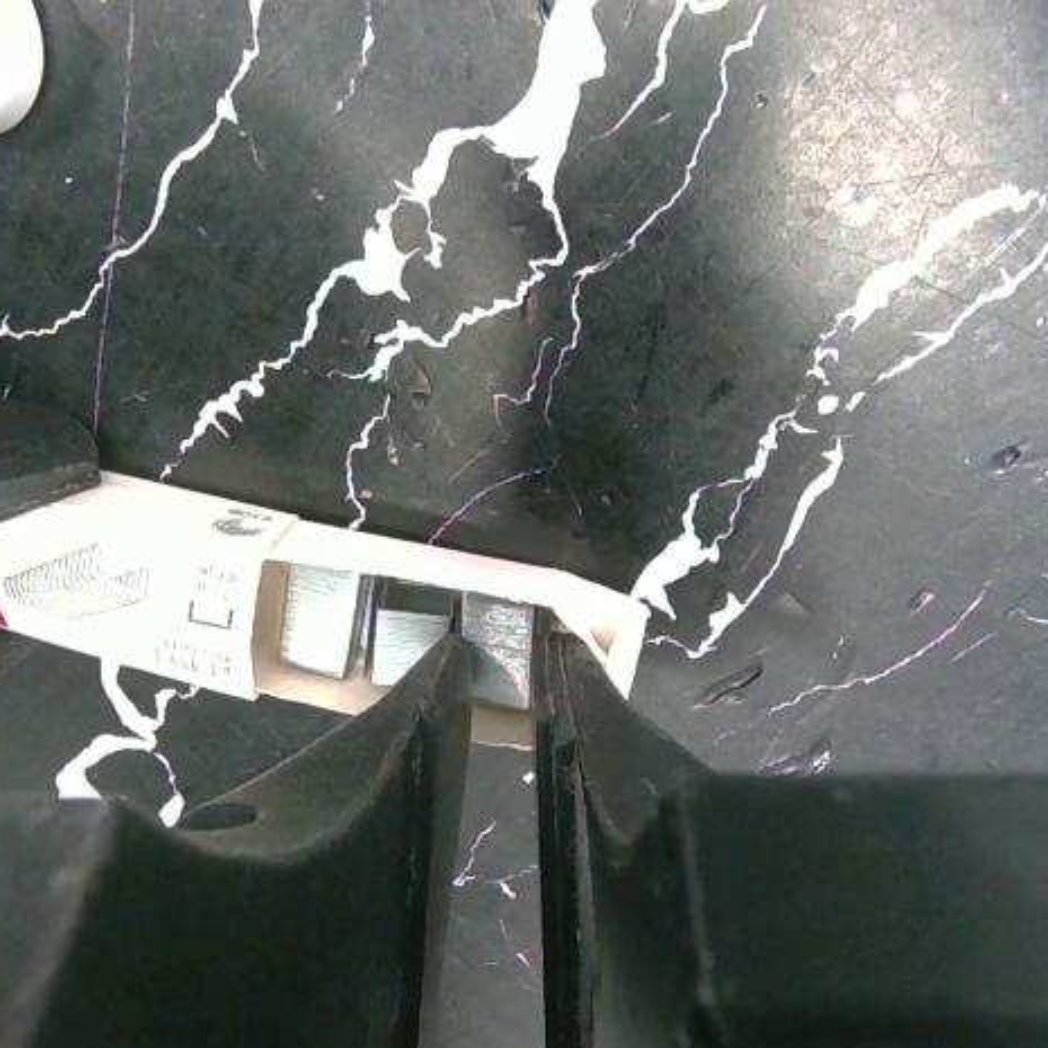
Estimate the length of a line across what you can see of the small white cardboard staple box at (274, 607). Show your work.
Actual size ≈ 3.0 cm
Opposite edges: (255, 698), (294, 517)
Size in the image = sqrt((294 - 255)^2 + (698 - 517)^2) = 185 px
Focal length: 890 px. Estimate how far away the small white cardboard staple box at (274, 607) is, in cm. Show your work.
Depth = focal length * actual size / size in the image = 890 * 3.0 / 185 = 14.4 cm
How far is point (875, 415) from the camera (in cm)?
13.0
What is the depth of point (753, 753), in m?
0.161
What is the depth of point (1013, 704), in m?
0.149
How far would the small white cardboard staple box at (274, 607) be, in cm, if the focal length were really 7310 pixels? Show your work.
Depth = focal length * actual size / size in the image = 7310 * 3.0 / 185 = 118.5 cm
